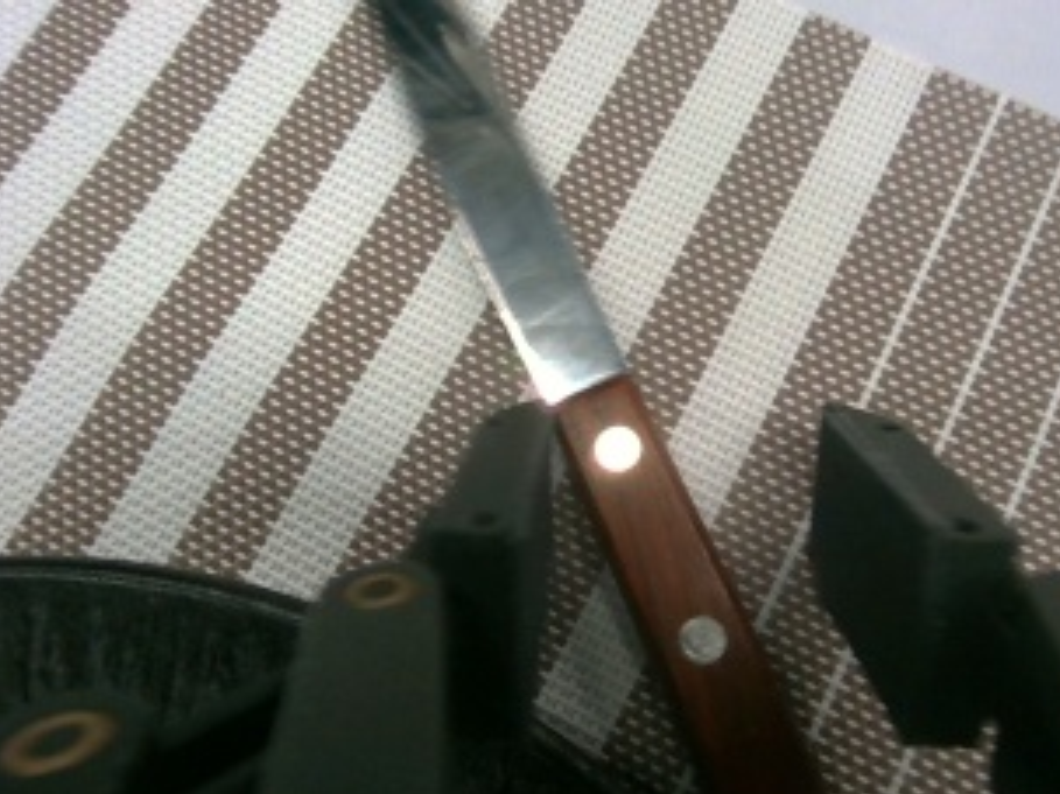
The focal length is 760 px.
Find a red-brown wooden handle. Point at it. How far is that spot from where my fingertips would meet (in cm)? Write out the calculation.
Where the fingertips would meet: pixel (674, 477), depth: about 11.2 cm
Red-brown wooden handle: pixel (757, 767), depth: about 8.3 cm
Ahead = object depth - fingertip depth = 8.3 - 11.2 = -2.9 cm
Right of the fingertips: about 0.7 cm
Down from the fingertips: about 3.0 cm
Straight-line distance = sqrt(ahead^2 + right^2 + down^2) = sqrt((-2.9)^2 + 0.7^2 + 3.0^2) = 4.2 cm
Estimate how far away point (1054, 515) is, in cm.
11.3
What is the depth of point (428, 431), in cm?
11.4
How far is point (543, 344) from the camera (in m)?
0.106
